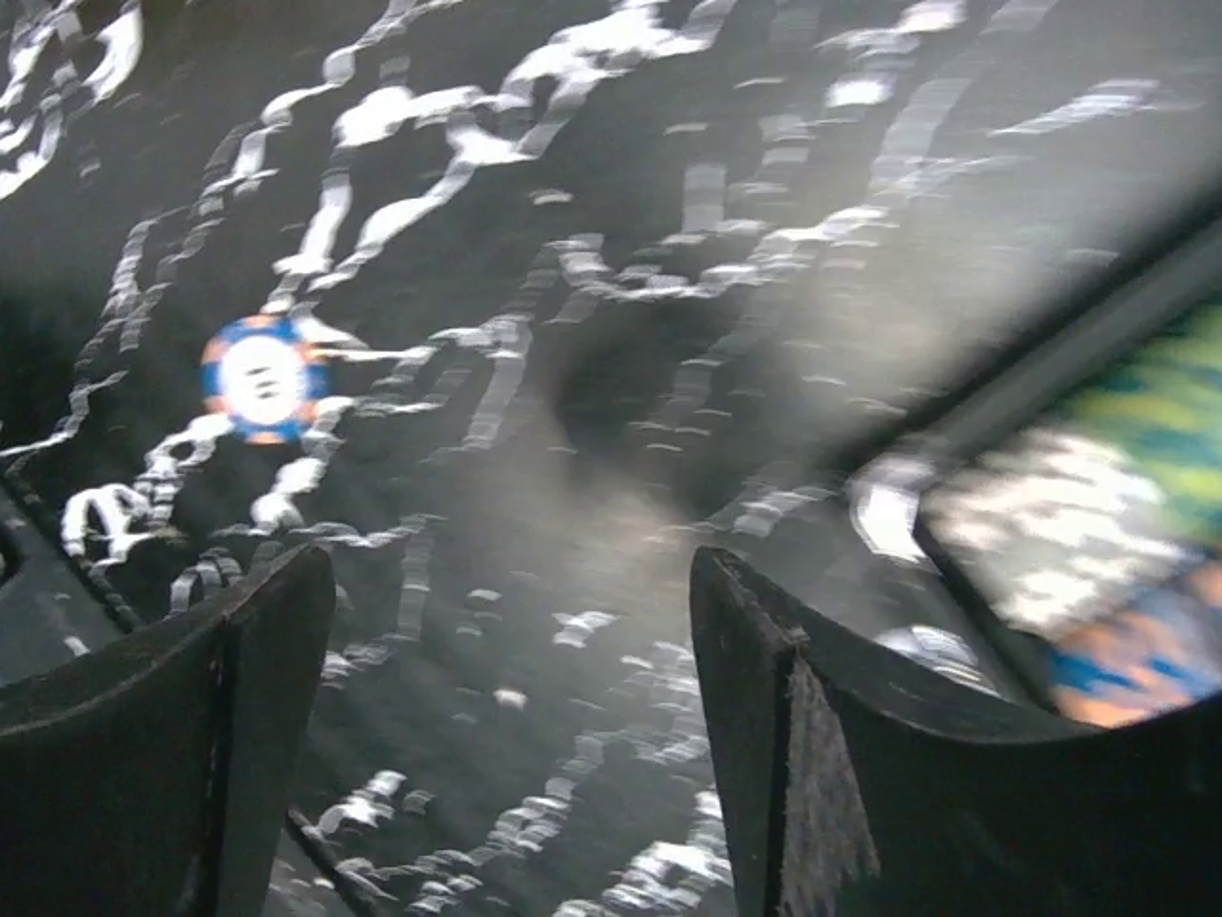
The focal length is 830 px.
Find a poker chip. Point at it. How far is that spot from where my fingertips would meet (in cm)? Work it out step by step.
Where the fingertips would meet: pixel (505, 565), depth ≈ 14.9 cm
Poker chip: pixel (264, 373), depth ≈ 26.1 cm
Forward = object depth − fingertip depth = 26.1 − 14.9 = 11.2 cm
Right of the fingertips ≈ -8.2 cm
Down from the fingertips ≈ -4.7 cm
Total distance = √(forward² + right² + down²) = √(11.2² + (-8.2)² + (-4.7)²) = 14.7 cm
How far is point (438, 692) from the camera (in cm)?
26.9
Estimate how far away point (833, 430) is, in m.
0.223
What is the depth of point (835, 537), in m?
0.228
